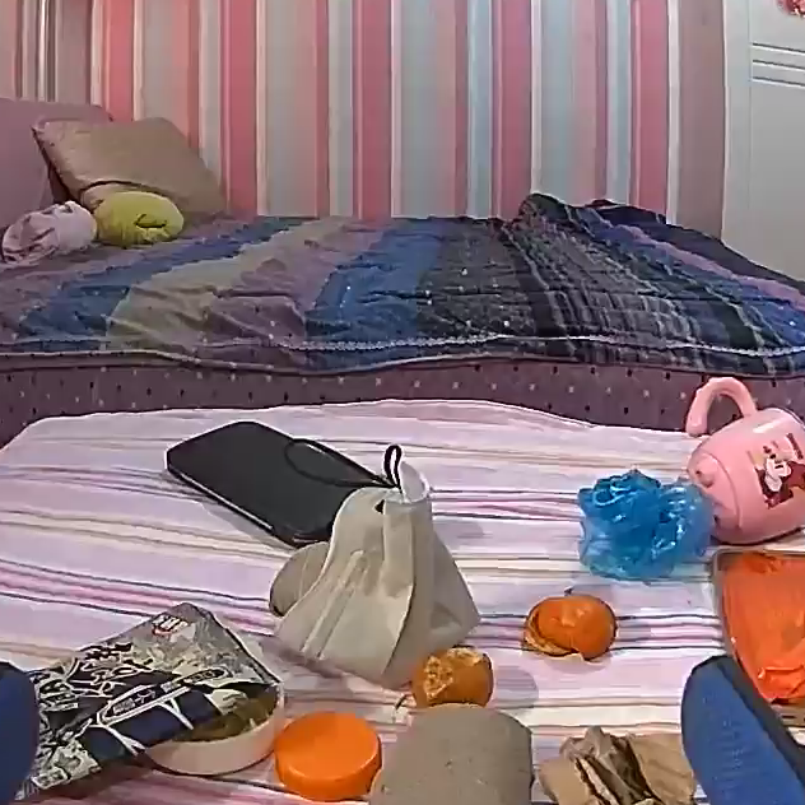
> Is the orange lid sitting left or right of the pink mug in the photo?
left
> Suppose the orange lid doesn't move. Would the pink mug have to travel farther from the camera or closer to the camera to reach it?
closer
> can you tell me if the pink mug is down or up from the orange lid in the picture?
up
> Is the orange lid less than 2 cm wide? (yes/no)
no
